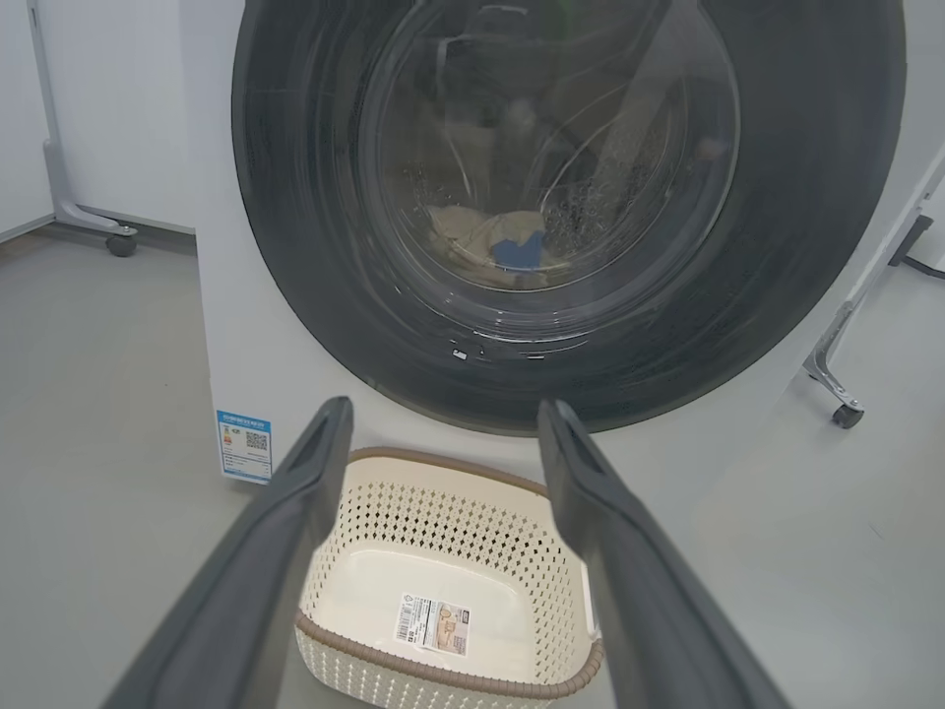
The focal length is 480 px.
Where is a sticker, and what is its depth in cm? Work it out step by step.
Pixel: (241, 431)
Endpoints: (220, 447), (271, 447)
Size in pixels = 271 - 220 = 51 px
Physical size ~ 6.5 cm
Distance from the camera = focal length * physical size / size in pixels = 480 * 6.5 / 51 = 61.2 cm
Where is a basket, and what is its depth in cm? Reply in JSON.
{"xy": [447, 613], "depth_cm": 53.9}
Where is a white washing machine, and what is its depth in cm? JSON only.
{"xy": [591, 129], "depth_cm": 40.9}
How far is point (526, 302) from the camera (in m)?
0.488
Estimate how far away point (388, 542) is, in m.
0.592
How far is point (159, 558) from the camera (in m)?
0.544
